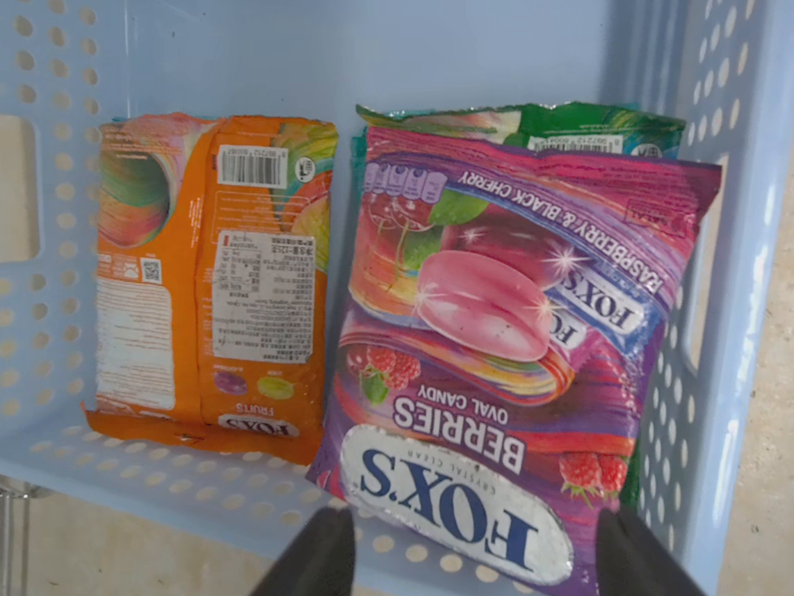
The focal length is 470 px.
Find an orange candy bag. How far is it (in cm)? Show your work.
Location: (233, 251)
Opposite edges: (203, 449), (220, 121)
Apparent size = √((220 − 203)² + (449 − 121)²) = 328 px
Real size ≈ 15.7 cm
Distance = focal length × real size / apparent size = 470 × 15.7 / 328 = 22.5 cm
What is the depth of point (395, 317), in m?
0.175
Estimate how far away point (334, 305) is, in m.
0.252
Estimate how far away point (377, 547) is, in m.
0.190
